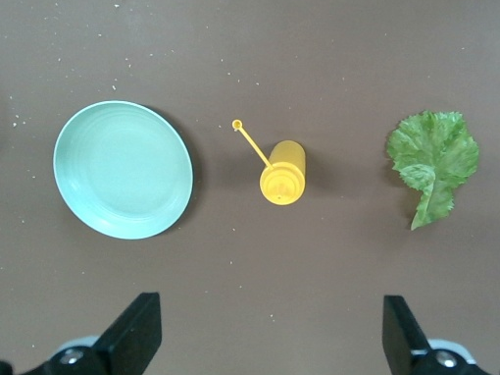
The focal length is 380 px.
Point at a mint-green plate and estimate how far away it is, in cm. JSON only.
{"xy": [123, 163], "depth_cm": 54.3}
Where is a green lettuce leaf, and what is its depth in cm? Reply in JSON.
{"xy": [431, 148], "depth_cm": 51.8}
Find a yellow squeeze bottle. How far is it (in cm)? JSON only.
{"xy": [281, 183], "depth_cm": 39.0}
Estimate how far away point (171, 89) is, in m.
0.52
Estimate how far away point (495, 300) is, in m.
0.57
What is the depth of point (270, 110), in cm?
52.3
